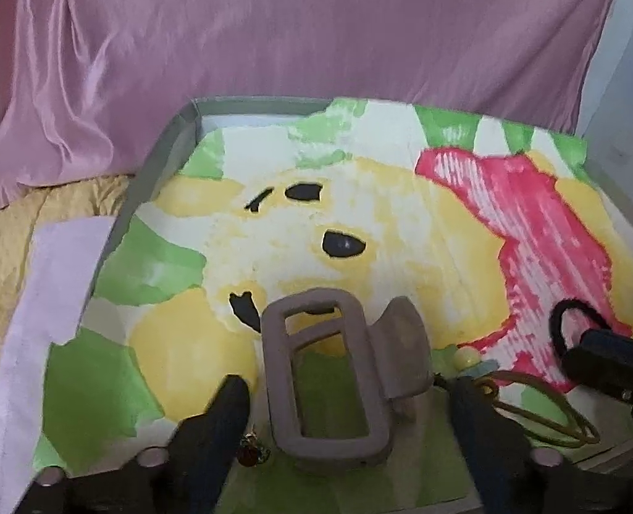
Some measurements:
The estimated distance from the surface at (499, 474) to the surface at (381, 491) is 0.065 m.
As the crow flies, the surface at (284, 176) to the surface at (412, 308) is 0.142 m.
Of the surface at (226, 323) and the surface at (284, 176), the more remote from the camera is the surface at (284, 176).
